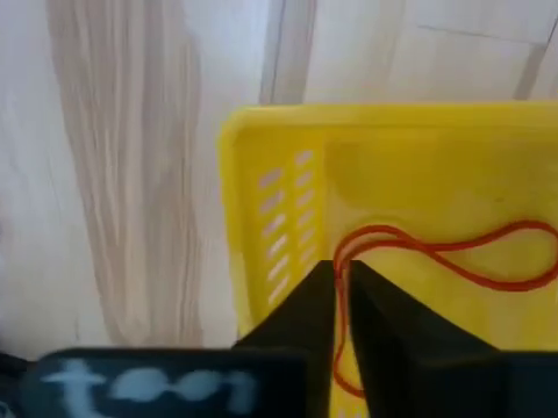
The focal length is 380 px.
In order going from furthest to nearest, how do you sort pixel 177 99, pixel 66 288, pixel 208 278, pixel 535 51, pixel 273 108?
pixel 66 288 → pixel 208 278 → pixel 177 99 → pixel 535 51 → pixel 273 108

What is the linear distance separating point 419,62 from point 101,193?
0.472 feet

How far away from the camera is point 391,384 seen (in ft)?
0.218

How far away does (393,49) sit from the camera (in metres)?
0.119

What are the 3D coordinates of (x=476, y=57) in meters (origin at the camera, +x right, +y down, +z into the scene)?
(0.061, -0.047, 0.112)

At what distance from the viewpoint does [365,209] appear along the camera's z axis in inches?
5.44

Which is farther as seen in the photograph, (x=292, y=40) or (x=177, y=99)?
(x=177, y=99)

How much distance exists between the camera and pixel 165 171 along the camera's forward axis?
162mm

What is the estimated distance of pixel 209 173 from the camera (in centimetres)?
15.6

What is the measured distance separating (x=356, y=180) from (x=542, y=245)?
0.226ft

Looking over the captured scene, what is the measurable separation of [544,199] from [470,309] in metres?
0.050

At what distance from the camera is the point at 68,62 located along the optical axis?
0.158m

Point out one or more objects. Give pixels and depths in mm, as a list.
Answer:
- yellow bin (399, 121): 74 mm

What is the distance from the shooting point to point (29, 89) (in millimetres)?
168

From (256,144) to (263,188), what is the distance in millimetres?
13

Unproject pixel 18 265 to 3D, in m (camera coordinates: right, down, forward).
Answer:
(-0.140, 0.030, 0.212)

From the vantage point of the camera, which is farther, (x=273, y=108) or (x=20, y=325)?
(x=20, y=325)

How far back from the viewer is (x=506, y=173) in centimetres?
11.9
